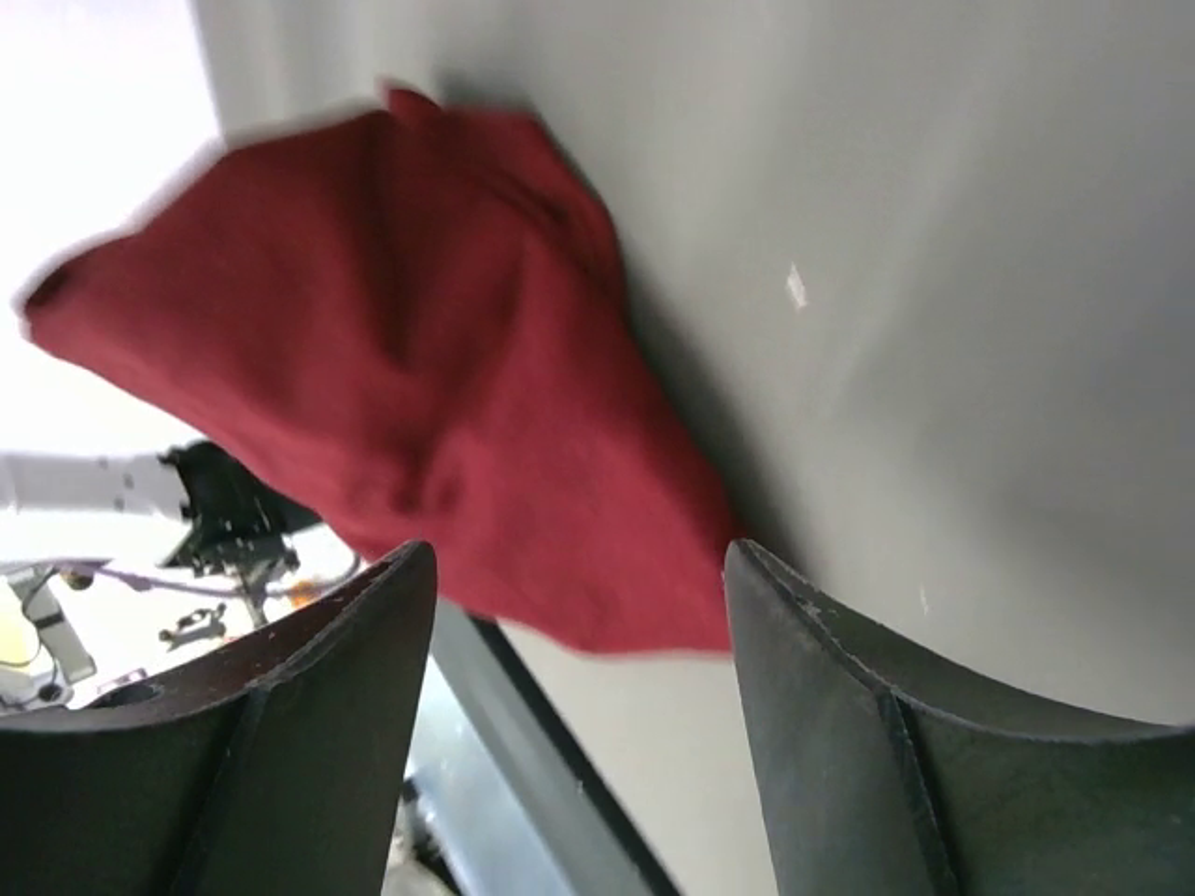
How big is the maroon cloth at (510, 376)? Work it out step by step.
Actual span ≈ 18.3 cm
Edges: (200, 176), (733, 520)
Span in the image = √((733 − 200)² + (520 − 176)²) = 634 px
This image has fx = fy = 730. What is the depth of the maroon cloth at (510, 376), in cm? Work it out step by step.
Depth = focal length × actual span / span in the image = 730 × 18.3 / 634 = 21.1 cm
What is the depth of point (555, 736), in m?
0.432
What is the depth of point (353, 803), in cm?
9.7
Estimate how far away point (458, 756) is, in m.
0.650
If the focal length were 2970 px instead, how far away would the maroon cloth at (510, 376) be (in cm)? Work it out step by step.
Depth = focal length × actual span / span in the image = 2970 × 18.3 / 634 = 85.7 cm
